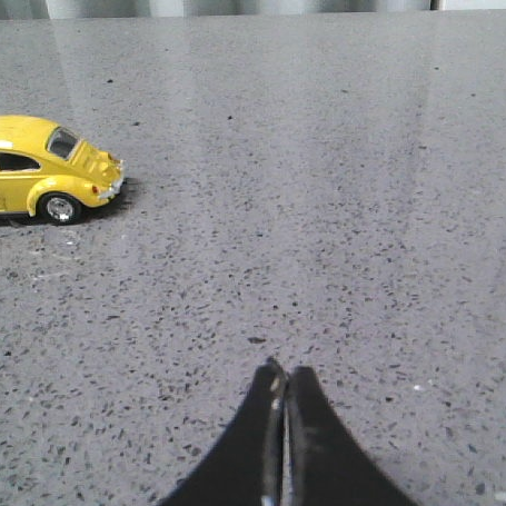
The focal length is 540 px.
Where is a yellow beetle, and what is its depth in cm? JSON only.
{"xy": [7, 164], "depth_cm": 24.2}
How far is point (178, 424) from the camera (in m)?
0.164
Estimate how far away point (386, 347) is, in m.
0.188
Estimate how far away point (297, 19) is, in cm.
57.6
